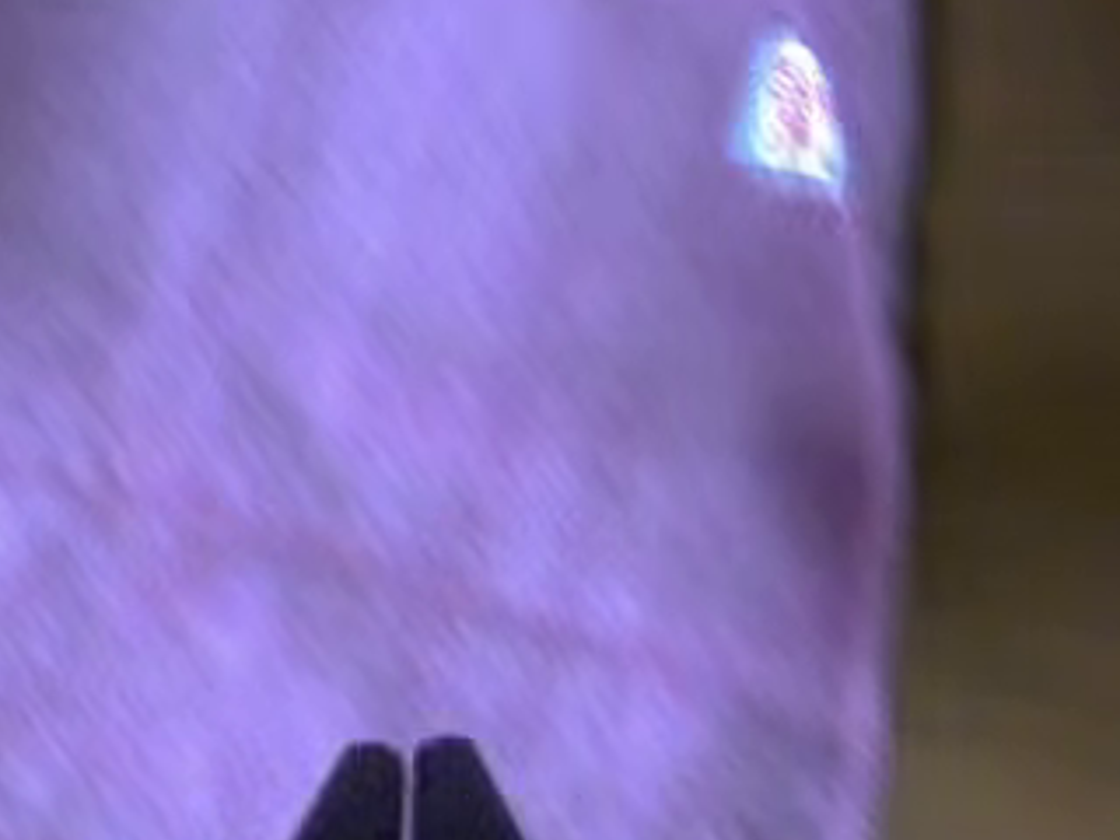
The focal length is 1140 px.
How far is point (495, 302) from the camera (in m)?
0.199
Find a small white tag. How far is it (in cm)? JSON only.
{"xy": [789, 148], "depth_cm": 19.3}
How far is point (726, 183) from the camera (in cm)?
19.5
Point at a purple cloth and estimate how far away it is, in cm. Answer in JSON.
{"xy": [120, 362], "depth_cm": 21.1}
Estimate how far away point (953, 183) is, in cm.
18.7
